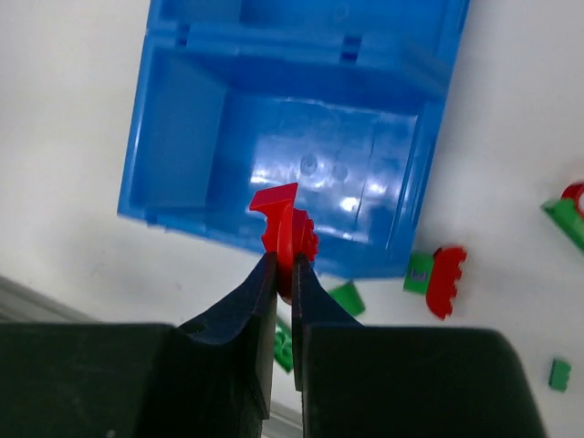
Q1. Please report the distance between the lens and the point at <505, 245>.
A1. Maybe 0.309 m.

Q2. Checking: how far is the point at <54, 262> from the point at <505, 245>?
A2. Roughly 0.537 m.

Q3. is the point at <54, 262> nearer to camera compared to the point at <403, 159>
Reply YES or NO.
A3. NO

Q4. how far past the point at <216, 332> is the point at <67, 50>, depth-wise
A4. Approximately 0.387 m.

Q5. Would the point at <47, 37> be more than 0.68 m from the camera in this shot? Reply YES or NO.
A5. NO

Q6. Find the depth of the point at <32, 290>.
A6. Maybe 0.492 m.

